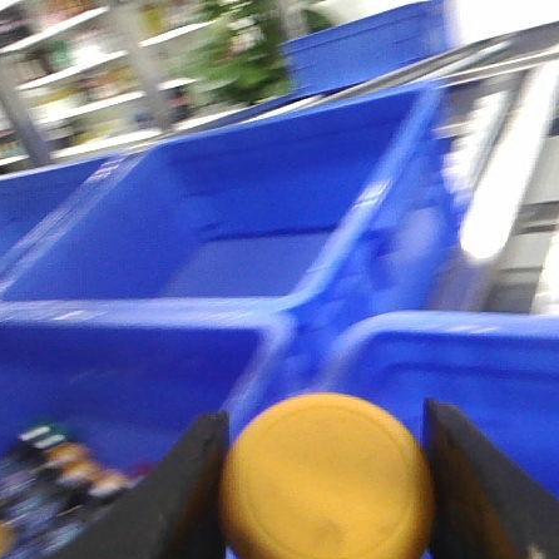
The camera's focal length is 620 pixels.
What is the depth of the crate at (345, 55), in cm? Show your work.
Actual size ~ 44.1 cm
Edges: (290, 72), (442, 25)
Size in the image = sqrt((442 - 290)**2 + (72 - 25)**2) = 159 px
Distance from the camera = focal length * actual size / size in the image = 620 * 44.1 / 159 = 172.0 cm
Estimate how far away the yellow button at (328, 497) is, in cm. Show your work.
Actual size ~ 3.5 cm
Edges: (222, 497), (433, 497)
Size in the image = 433 - 222 = 211 px
Distance from the camera = focal length * actual size / size in the image = 620 * 3.5 / 211 = 10.3 cm
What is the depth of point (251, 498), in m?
0.10
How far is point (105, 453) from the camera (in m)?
0.63
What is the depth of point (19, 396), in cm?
66.7
